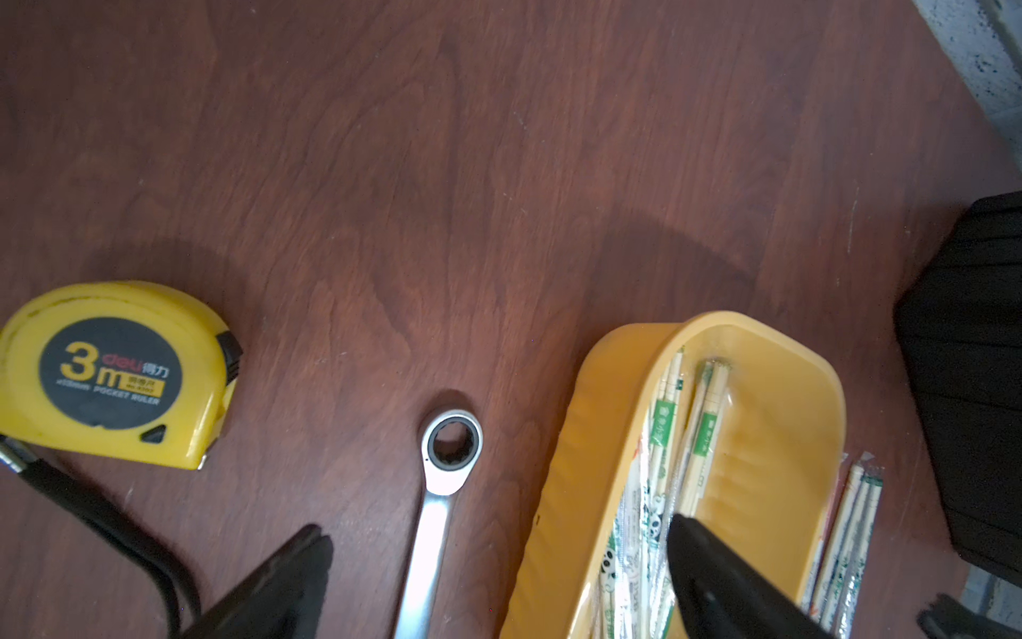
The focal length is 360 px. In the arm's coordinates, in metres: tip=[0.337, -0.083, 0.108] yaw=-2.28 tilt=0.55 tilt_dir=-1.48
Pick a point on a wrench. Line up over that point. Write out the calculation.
Wrench: pixel (441, 498)
Spot straight below the gripper: (437, 421)
Gap right in the image: about 0.003 m
Gap up in the image: about -0.040 m
Image right, in the arm's axes = (cos(yaw), sin(yaw)) = (cos(-2.28), sin(-2.28)) = (-0.651, -0.759)
Image up, in the arm's axes = (-sin(yaw), cos(yaw)) = (0.759, -0.651)
Move = gap right * image right + gap up * image up = 0.003 * (-0.651, -0.759) + (-0.040) * (0.759, -0.651) = (-0.032, 0.024) m
Goal = tip + move = (0.337, -0.083) + (-0.032, 0.024) = (0.305, -0.059) m
Length of the move = sqrt((-0.032)^2 + 0.024^2) = 0.040 m
Lined up before moving (within 0.02 m)? 0.040 >= 0.02, so no
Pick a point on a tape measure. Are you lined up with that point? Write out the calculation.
Tape measure: pixel (117, 376)
Spot straight below the gripper: (437, 421)
Gap right in the image: about -0.105 m
Gap up in the image: about 0.034 m
Image right, in the arm's axes = (cos(yaw), sin(yaw)) = (cos(-2.28), sin(-2.28)) = (-0.651, -0.759)
Image up, in the arm's axes = (-sin(yaw), cos(yaw)) = (0.759, -0.651)
Move = gap right * image right + gap up * image up = -0.105 * (-0.651, -0.759) + 0.034 * (0.759, -0.651) = (0.094, 0.058) m
Goal = tip + move = (0.337, -0.083) + (0.094, 0.058) = (0.431, -0.025) m
Length of the move = sqrt(0.094^2 + 0.058^2) = 0.110 m
Lined up (within 0.02 m)? 0.110 >= 0.02, so no
